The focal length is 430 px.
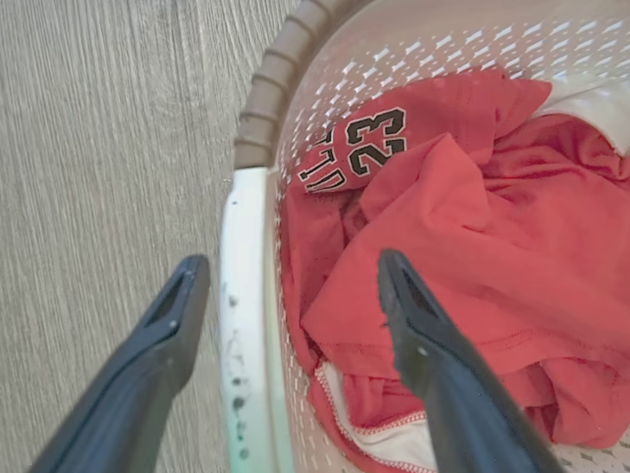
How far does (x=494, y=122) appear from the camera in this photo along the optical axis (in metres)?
0.198

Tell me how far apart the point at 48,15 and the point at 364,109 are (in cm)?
19.9

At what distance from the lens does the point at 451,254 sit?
7.22 inches

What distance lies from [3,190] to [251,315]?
0.726 feet

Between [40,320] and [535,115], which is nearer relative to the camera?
[535,115]

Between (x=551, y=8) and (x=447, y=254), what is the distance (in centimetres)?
10.5

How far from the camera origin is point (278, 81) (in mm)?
110

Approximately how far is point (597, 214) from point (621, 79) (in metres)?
0.073

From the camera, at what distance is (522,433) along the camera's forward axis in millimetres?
61

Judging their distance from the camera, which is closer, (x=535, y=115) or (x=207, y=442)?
(x=535, y=115)

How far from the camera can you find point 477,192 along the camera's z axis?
0.602ft

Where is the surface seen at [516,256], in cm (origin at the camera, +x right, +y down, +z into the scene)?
(8.7, 0.8, 18.5)

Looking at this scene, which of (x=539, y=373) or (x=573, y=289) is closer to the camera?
(x=573, y=289)

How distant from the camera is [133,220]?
9.72 inches

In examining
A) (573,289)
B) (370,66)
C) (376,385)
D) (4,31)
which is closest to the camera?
(370,66)

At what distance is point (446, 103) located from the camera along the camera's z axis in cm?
19.2

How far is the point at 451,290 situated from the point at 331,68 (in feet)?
0.365

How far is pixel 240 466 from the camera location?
90 mm

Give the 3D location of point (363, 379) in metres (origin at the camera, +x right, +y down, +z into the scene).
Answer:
(0.023, 0.070, 0.211)

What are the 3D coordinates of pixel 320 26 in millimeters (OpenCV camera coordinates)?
(1, -58, 113)

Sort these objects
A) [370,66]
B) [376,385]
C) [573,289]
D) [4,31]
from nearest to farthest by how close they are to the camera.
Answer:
[370,66] < [573,289] < [376,385] < [4,31]

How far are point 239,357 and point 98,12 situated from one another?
0.248m

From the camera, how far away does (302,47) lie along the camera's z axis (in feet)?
0.368
